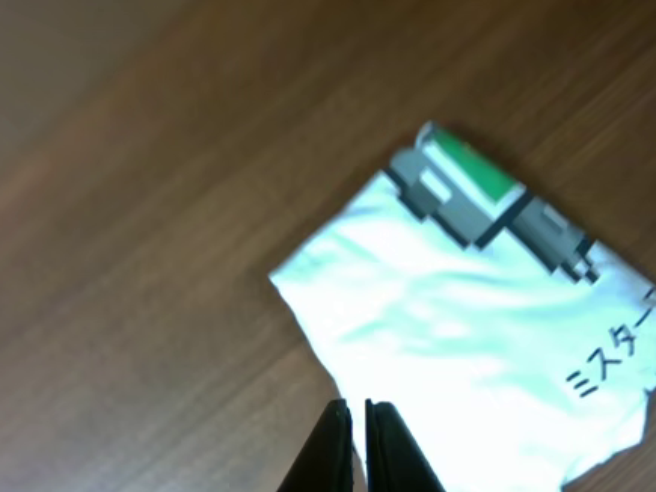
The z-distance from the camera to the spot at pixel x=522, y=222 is 24.9 cm.
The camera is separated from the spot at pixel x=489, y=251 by 24.7 cm.
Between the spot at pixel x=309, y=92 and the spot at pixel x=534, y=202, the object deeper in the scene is the spot at pixel x=309, y=92.
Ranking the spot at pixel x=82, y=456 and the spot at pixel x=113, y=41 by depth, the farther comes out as the spot at pixel x=113, y=41.
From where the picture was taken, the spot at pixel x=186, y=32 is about 36.9 cm away.
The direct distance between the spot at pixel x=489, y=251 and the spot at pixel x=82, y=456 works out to 27.0 cm.
